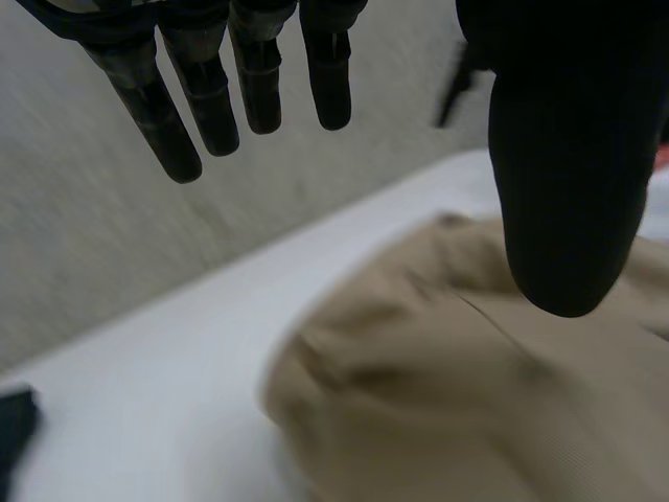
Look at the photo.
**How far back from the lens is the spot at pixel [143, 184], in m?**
0.653 m

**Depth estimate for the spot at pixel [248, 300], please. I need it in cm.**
55.3 cm

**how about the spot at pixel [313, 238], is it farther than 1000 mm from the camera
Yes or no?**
No

